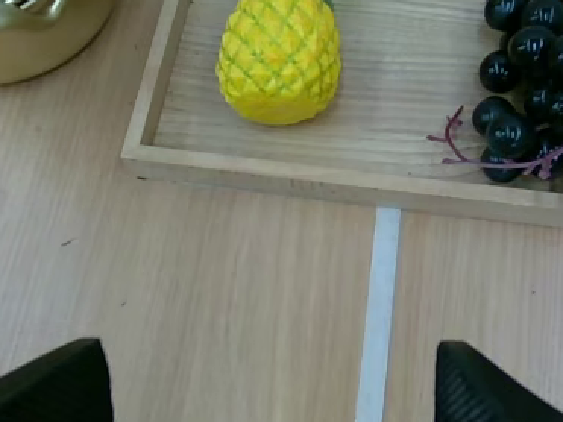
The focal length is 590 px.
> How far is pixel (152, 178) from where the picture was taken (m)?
0.318 metres
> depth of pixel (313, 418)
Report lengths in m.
0.270 metres
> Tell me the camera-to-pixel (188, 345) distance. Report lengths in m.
0.288 metres
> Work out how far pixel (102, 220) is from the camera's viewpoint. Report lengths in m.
0.314 metres
